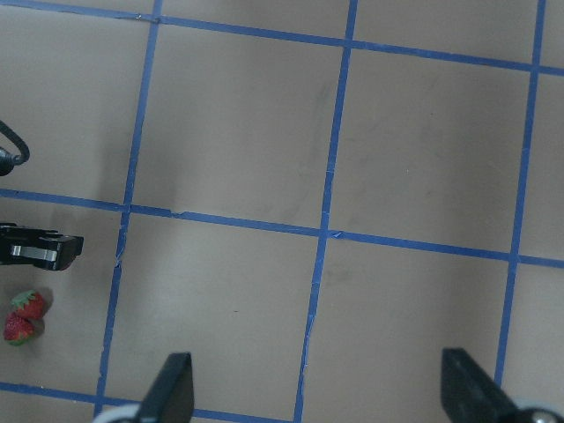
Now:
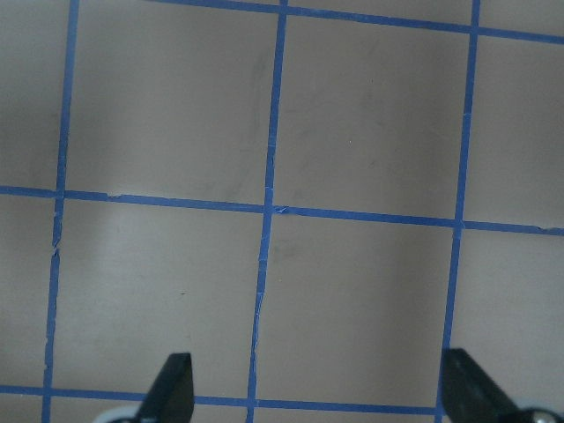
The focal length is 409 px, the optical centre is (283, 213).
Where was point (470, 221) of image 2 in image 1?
[526, 256]
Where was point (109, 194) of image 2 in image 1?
[172, 210]
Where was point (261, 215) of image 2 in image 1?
[316, 238]
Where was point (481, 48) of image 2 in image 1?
[541, 86]
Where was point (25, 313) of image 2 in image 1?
[85, 321]
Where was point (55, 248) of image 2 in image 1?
[118, 260]
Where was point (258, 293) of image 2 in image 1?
[309, 316]
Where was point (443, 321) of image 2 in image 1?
[495, 356]
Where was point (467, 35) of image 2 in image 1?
[528, 73]
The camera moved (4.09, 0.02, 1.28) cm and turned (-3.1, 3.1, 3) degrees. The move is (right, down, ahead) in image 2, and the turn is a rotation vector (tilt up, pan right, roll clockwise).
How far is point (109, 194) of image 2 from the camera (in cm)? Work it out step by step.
Match in image 1: (172, 210)
Lens distortion: small
Without the rotation = (172, 210) rotated by (3.1, -3.1, -3) degrees = (147, 194)
Shift in x = 147 − 109 = 38 px
Pixels from centre = 147 − 283 = -136 px
Depth = (focal length × move right − pixels from centre × move ahead) / shift = (409 × 4.09 − (-136) × 1.28) / 38 = (1672.81 − (-174.08)) / 38 = 1846.89 / 38 = 48.6 cm
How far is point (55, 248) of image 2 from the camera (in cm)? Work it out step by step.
Match in image 1: (118, 260)
Lens distortion: small
Without the rotation = (118, 260) rotated by (3.1, -3.1, -3) degrees = (95, 248)
Shift in x = 95 − 55 = 40 px
Pixels from centre = 95 − 283 = -188 px
Depth = (focal length × move right − pixels from centre × move ahead) / shift = (409 × 4.09 − (-188) × 1.28) / 40 = (1672.81 − (-240.64)) / 40 = 1913.45 / 40 = 47.8 cm
